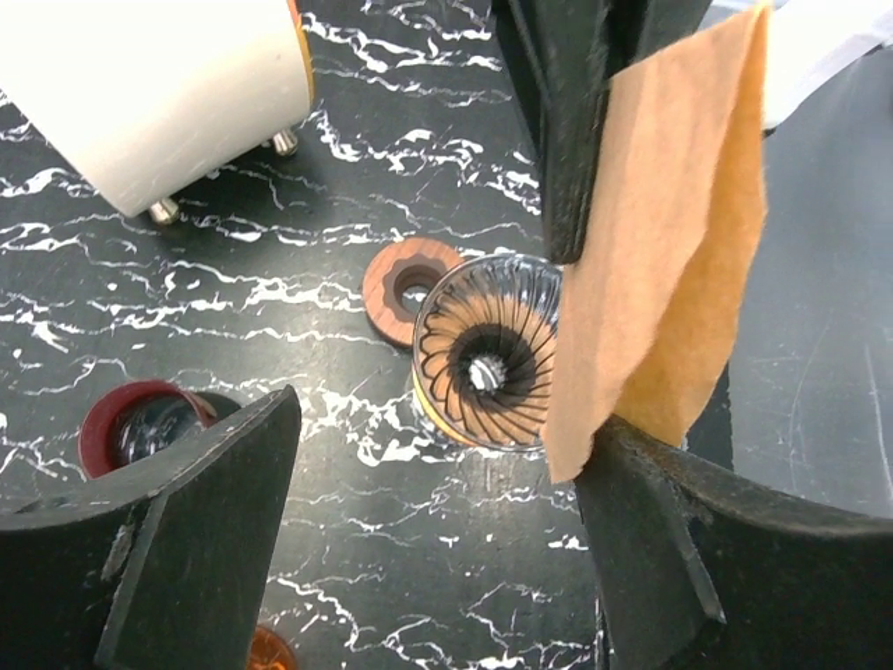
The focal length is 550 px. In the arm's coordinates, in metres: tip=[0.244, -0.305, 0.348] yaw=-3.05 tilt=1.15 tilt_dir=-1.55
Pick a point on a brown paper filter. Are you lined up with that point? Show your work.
Brown paper filter: at (652, 292)
Spot straight below the gripper: (375, 464)
Offset right in the image ≈ 0.028 m
Offset up in the image ≈ 0.010 m
Image right, in the arm's axes = (cos(yaw), sin(yaw)) = (cos(-3.05), sin(-3.05)) = (-0.996, -0.091)
Image up, in the arm's axes = (-sin(yaw), cos(yaw)) = (0.091, -0.996)
Move = offset right × image right + offset up × image up = 0.028 × (-0.996, -0.091) + 0.010 × (0.091, -0.996) = (-0.027, -0.013) m
Goal = tip + move = (0.244, -0.305) + (-0.027, -0.013) = (0.217, -0.318) m
Distance to move = √((-0.027)² + (-0.013)²) = 0.030 m
Lined up (within 0.02 m)? 0.030 ≥ 0.02, so no
